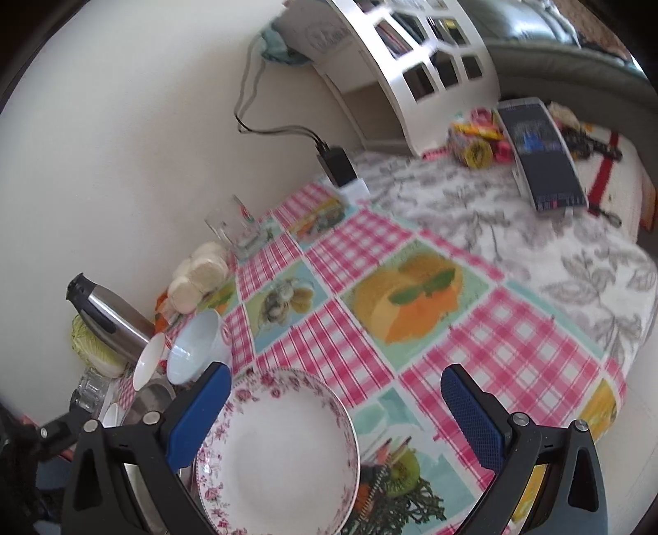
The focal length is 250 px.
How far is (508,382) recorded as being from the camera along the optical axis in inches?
5.49

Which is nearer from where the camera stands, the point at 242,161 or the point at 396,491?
the point at 396,491

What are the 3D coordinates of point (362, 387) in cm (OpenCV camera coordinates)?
(2.5, 8.2, 20.1)

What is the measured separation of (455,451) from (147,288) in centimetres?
79.1

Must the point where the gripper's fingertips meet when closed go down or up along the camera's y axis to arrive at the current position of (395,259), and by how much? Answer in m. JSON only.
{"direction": "up", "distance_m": 0.071}

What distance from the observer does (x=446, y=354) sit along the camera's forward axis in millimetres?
182

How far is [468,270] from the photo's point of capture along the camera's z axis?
0.717ft

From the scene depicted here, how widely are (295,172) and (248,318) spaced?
0.453m

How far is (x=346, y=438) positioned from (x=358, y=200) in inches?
14.24

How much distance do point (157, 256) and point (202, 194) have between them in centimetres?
21.6

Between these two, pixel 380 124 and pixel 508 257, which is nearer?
pixel 508 257

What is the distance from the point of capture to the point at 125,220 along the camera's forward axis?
486 millimetres

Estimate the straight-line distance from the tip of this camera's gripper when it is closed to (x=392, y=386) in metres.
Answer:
0.086

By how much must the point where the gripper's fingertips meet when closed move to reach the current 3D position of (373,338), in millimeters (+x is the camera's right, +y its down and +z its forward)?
(35, 8, 99)

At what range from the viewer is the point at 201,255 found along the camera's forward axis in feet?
1.497

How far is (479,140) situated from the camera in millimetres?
293

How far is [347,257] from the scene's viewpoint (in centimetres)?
32.4

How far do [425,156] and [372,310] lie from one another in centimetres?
34.3

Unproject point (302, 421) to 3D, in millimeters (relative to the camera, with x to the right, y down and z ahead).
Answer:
(-27, 114, 199)

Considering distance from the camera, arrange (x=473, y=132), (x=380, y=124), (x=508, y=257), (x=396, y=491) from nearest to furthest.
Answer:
(x=396, y=491)
(x=508, y=257)
(x=473, y=132)
(x=380, y=124)

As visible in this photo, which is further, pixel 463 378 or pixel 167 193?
pixel 167 193

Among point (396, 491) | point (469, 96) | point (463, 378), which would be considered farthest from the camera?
point (469, 96)

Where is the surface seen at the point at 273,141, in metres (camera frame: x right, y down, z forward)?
(-0.157, -0.387, 0.562)

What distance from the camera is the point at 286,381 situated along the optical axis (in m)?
0.221

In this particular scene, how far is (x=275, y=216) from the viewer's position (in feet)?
1.825

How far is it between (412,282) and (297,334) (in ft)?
0.449

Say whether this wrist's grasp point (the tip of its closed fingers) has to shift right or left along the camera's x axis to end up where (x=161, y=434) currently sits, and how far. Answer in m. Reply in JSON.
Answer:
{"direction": "left", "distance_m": 0.056}
